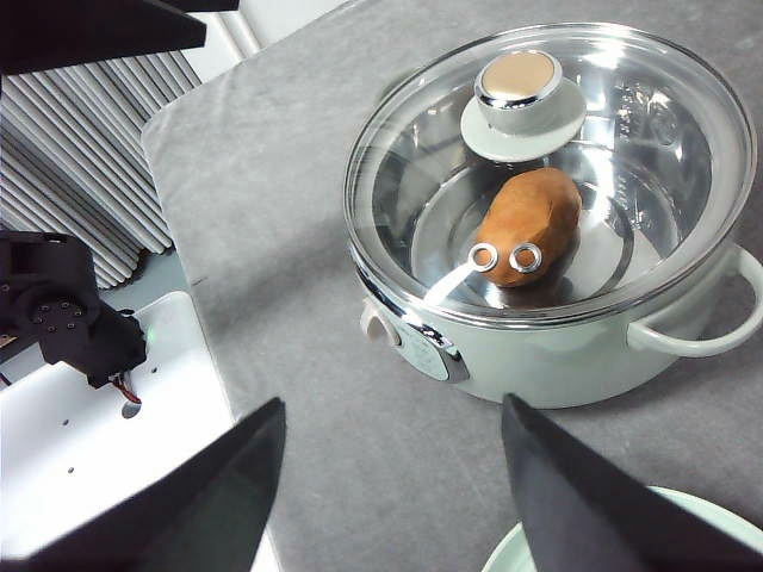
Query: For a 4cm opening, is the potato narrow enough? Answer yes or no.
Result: no
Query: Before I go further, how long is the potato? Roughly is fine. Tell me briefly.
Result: Looks like 9cm.
